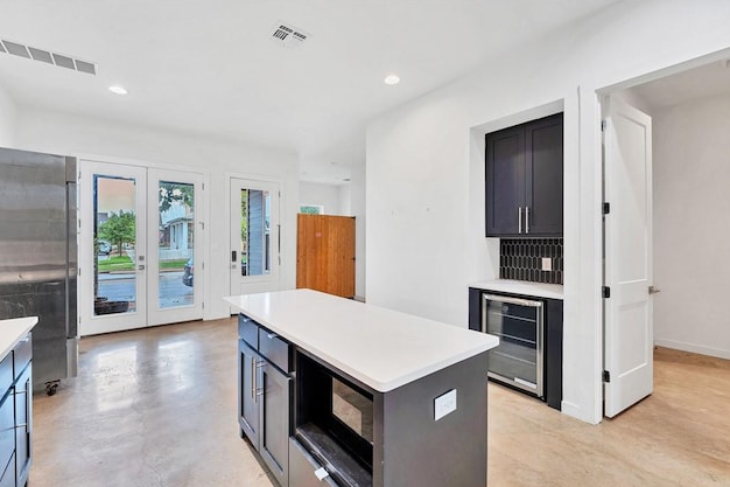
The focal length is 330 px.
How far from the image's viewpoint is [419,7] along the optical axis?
2.37m

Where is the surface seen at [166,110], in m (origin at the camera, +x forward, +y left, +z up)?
(4.23, 2.56, 1.71)

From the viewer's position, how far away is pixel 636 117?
2.74 meters

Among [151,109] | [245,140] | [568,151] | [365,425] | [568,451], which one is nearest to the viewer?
[365,425]

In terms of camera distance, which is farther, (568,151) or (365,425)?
(568,151)

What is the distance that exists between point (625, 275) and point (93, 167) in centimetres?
622

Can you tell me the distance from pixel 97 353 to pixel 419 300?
3874 mm

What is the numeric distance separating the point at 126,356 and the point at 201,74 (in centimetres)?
325

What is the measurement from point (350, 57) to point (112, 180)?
393 cm

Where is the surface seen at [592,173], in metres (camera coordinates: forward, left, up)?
(2.45, -1.67, 0.51)

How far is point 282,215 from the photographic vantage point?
6.24 m

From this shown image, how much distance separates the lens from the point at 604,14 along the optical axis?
2.38 meters

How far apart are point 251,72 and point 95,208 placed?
3.14 metres

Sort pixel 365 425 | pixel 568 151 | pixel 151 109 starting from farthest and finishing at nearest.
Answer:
pixel 151 109, pixel 568 151, pixel 365 425

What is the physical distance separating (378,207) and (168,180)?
3336 mm

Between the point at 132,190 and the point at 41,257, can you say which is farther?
the point at 132,190

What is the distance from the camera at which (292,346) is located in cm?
162

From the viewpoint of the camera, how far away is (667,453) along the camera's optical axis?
2109 millimetres

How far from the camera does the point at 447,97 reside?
139 inches

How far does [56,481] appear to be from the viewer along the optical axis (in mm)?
1862

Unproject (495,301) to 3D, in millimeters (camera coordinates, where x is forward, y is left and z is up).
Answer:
(3090, -1206, -541)

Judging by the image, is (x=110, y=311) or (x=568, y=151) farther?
(x=110, y=311)

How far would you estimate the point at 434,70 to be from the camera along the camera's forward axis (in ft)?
10.7
